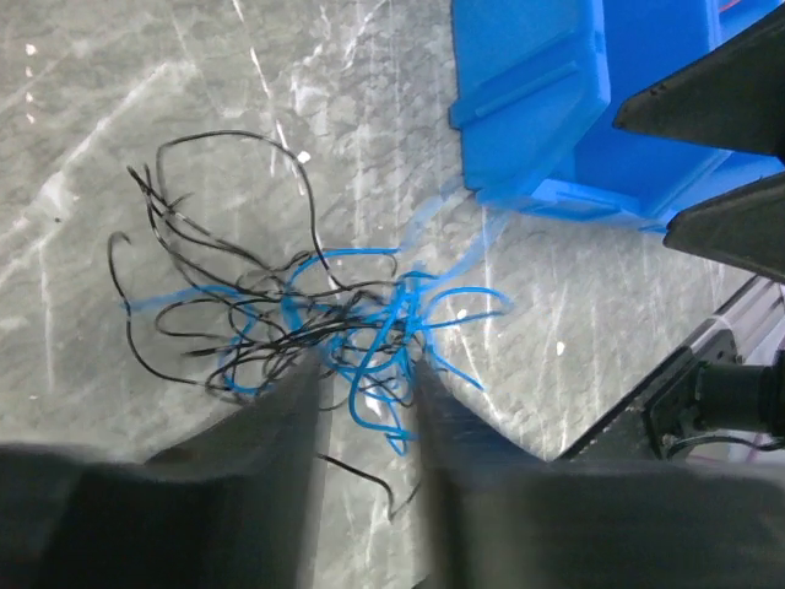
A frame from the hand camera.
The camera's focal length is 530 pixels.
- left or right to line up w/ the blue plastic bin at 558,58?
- Right.
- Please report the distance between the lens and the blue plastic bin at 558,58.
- 28.3 cm.
